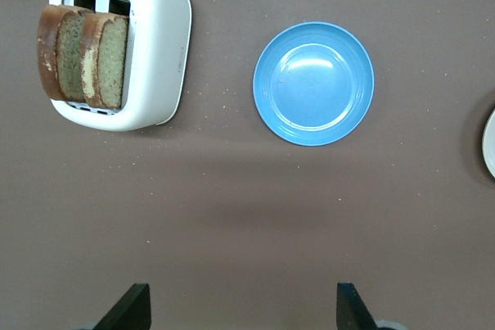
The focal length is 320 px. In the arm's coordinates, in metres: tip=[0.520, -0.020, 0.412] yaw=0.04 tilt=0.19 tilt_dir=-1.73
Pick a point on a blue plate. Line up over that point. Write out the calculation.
Blue plate: at (313, 80)
Where the gripper would land: (267, 141)
Error right in the picture ~ 0.081 m
Error up in the picture ~ 0.103 m
Picture right, in the arm's axes = (cos(yaw), sin(yaw)) = (cos(0.04), sin(0.04)) = (0.999, 0.040)
Picture up, in the arm's axes = (-sin(yaw), cos(yaw)) = (-0.040, 0.999)
Move = error right * picture right + error up * picture up = 0.081 * (0.999, 0.040) + 0.103 * (-0.040, 0.999) = (0.077, 0.106) m
Goal = tip + move = (0.520, -0.020) + (0.077, 0.106) = (0.597, 0.086) m
Length of the move = sqrt(0.077**2 + 0.106**2) = 0.131 m
Lined up to begin with (within 0.02 m)? 0.131 >= 0.02, so no
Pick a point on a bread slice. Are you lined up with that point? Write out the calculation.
Bread slice: at (104, 31)
Where the gripper would land: (267, 141)
Error right in the picture ~ -0.158 m
Error up in the picture ~ 0.157 m
Picture right, in the arm's axes = (cos(yaw), sin(yaw)) = (cos(0.04), sin(0.04)) = (0.999, 0.040)
Picture up, in the arm's axes = (-sin(yaw), cos(yaw)) = (-0.040, 0.999)
Move = error right * picture right + error up * picture up = -0.158 * (0.999, 0.040) + 0.157 * (-0.040, 0.999) = (-0.164, 0.151) m
Goal = tip + move = (0.520, -0.020) + (-0.164, 0.151) = (0.356, 0.131) m
Length of the move = sqrt((-0.164)**2 + 0.151**2) = 0.223 m
Lined up (within 0.02 m)? 0.223 >= 0.02, so no
